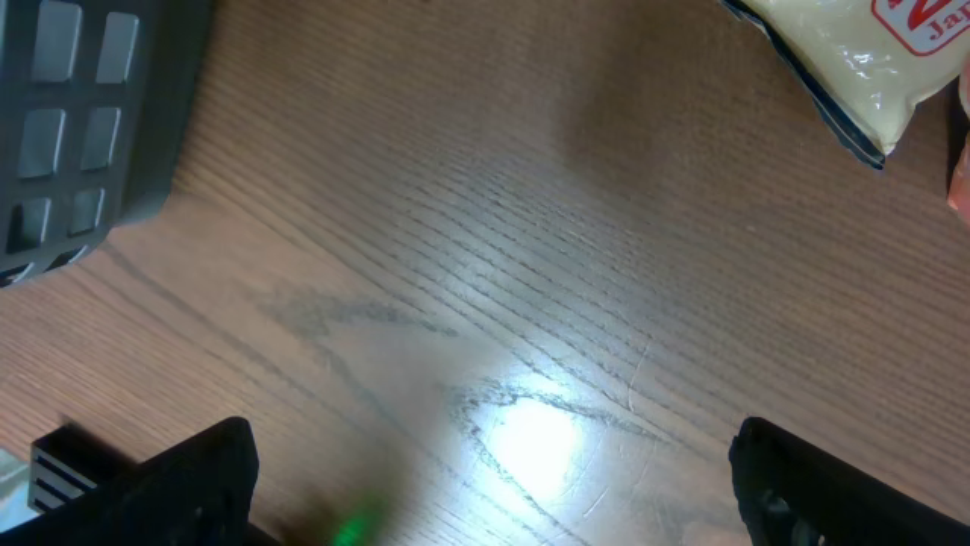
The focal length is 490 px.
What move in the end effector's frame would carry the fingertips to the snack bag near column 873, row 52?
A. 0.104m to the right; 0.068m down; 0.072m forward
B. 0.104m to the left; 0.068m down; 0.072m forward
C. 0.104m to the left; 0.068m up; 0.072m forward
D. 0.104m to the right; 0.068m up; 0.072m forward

D

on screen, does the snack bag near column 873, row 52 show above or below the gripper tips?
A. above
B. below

A

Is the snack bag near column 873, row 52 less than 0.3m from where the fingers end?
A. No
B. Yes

B

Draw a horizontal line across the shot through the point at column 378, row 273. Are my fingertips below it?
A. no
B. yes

B

